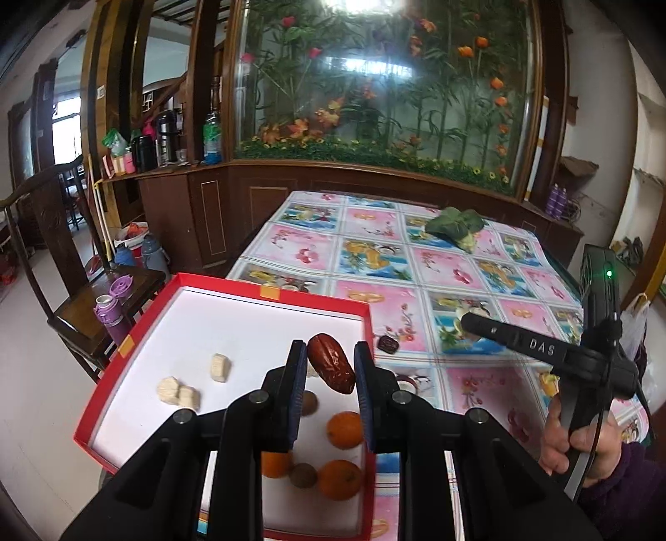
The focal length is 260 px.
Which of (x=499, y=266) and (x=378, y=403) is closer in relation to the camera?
(x=378, y=403)

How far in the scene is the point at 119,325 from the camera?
40.4 centimetres

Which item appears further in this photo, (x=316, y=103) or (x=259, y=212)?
(x=259, y=212)

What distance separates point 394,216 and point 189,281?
0.491 metres

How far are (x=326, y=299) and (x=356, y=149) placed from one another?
1234mm

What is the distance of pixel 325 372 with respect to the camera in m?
0.111

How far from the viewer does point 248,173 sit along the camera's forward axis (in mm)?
1299

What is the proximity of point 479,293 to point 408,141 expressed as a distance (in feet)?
3.802

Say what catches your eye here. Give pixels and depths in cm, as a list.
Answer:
- flower display (375, 104): 111.3 cm
- wrinkled red date (331, 368): 10.9 cm
- leafy green vegetable (454, 227): 51.9 cm
- red-rimmed white tray (233, 291): 31.7 cm

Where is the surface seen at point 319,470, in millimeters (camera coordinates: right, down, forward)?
(-9, 154, 168)

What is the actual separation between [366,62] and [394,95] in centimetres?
23.9

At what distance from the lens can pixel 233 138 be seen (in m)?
1.234

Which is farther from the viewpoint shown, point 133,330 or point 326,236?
point 326,236

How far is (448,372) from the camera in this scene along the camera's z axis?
266 mm

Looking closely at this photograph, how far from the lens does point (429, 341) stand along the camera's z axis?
1.002 feet

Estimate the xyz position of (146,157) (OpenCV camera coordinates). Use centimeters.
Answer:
(-112.5, -76.0, 113.2)

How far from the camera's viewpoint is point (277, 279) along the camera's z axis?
1.243 ft

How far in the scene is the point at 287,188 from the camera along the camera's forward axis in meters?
1.338
